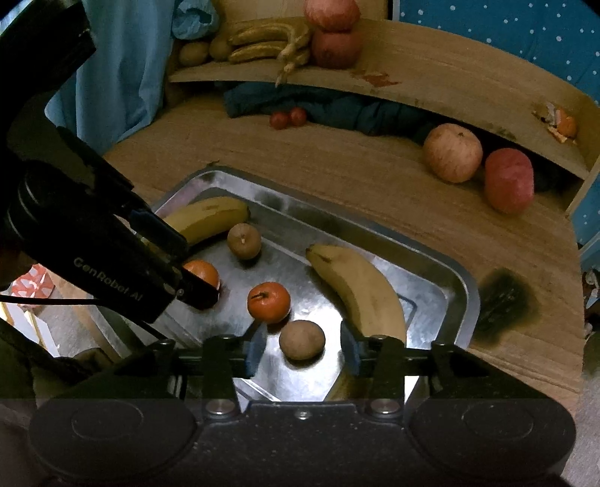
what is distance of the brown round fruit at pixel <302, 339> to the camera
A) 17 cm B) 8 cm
A) 17 cm

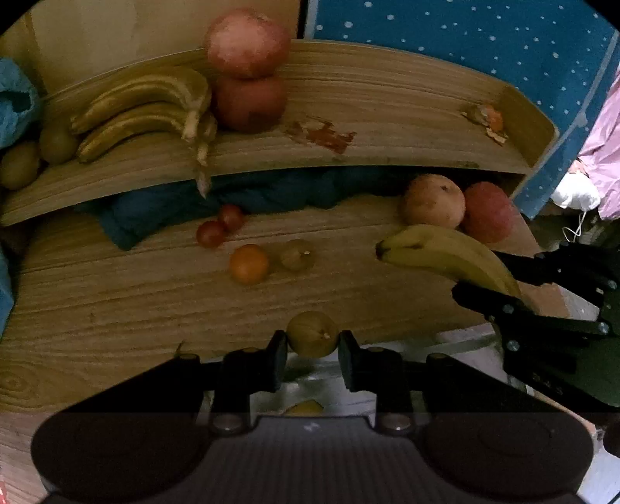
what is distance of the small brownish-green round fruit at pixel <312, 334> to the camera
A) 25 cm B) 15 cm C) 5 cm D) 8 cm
B) 15 cm

